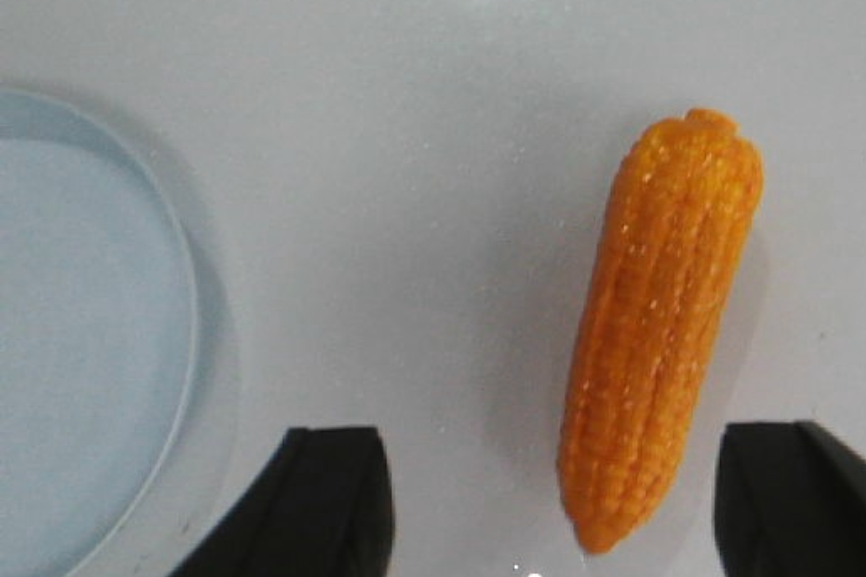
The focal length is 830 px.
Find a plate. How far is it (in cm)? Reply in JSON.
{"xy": [98, 293], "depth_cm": 30.9}
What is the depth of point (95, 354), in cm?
30.4
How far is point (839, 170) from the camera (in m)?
0.297
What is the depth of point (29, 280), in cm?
31.2
